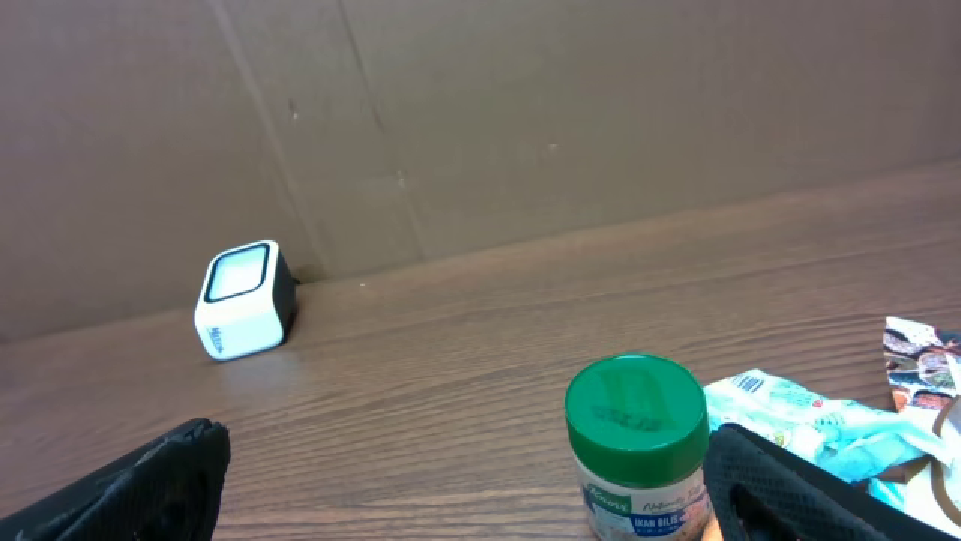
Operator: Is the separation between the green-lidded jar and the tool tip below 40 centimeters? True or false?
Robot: true
